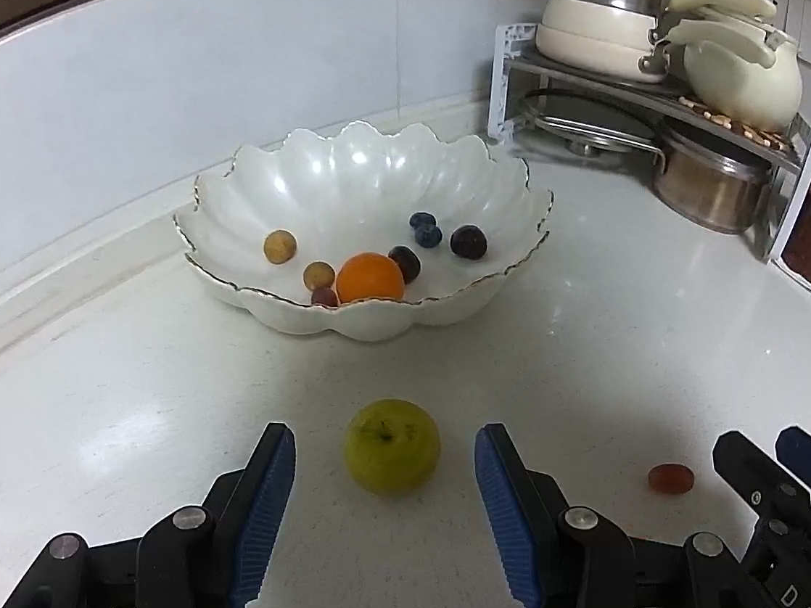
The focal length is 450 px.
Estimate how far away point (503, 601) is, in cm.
17.7
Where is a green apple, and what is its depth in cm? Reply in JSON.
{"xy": [391, 445], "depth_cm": 20.1}
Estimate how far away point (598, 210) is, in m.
0.440
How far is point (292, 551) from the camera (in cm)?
20.0
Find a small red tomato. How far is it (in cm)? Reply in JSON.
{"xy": [672, 478], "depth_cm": 20.5}
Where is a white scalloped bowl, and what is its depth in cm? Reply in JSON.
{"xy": [244, 183], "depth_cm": 38.1}
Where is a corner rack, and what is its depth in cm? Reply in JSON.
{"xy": [662, 96], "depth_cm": 39.1}
